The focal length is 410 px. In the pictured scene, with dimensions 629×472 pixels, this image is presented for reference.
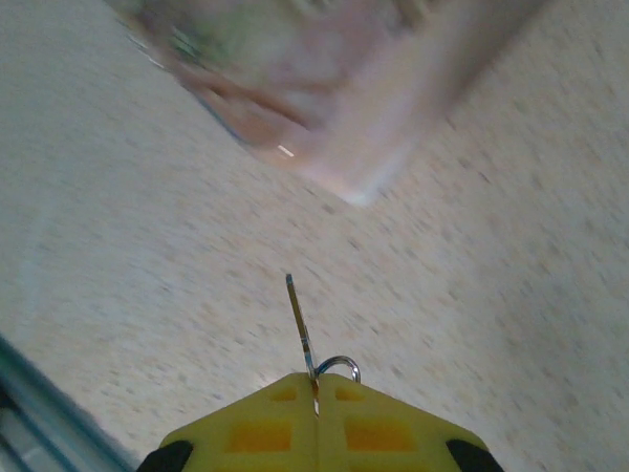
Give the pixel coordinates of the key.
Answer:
(298,318)

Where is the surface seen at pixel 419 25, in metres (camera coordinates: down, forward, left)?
(-0.066, 0.130, -0.033)

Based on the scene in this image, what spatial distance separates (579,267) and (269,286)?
0.148m

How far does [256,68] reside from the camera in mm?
146

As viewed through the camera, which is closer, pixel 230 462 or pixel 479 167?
pixel 230 462

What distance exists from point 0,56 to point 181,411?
430 mm

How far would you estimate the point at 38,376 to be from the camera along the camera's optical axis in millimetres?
318

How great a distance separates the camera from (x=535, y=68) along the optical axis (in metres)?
0.183

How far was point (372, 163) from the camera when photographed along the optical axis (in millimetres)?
204

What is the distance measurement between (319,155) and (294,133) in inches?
0.64

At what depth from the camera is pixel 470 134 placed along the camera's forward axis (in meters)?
0.191

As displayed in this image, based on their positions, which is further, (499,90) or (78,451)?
(78,451)

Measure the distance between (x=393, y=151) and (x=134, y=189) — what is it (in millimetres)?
193

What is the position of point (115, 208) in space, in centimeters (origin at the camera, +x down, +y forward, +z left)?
(-2.1, 30.4, 14.8)

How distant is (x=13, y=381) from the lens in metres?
0.333

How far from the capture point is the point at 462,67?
7.58 inches

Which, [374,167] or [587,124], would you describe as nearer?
[587,124]

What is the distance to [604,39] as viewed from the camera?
0.172 m
